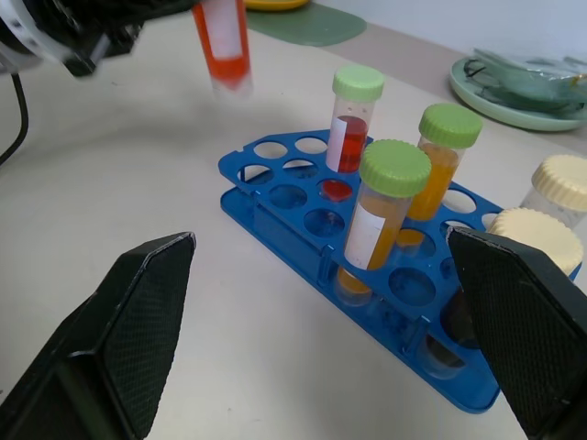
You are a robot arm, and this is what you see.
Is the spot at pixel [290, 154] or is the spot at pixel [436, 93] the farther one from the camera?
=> spot at pixel [436, 93]
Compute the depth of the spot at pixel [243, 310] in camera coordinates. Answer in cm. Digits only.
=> 24.9
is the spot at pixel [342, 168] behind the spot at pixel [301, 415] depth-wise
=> Yes
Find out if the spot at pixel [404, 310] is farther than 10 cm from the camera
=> Yes
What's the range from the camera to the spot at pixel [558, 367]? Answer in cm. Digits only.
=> 6.1
